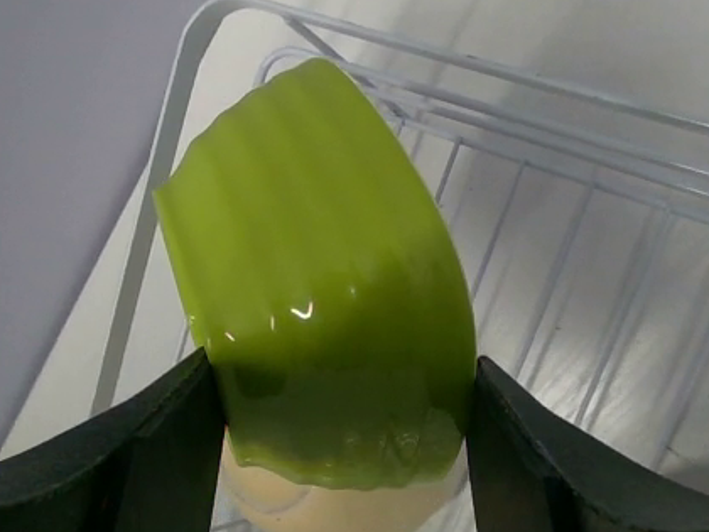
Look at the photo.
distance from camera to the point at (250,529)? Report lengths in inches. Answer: 14.4 in
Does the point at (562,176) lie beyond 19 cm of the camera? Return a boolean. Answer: True
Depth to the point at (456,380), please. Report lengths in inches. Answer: 5.3 in
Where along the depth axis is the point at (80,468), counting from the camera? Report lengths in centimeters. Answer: 8.1 cm
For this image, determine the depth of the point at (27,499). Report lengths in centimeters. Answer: 6.7 cm
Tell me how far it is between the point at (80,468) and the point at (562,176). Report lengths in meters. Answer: 0.239 m
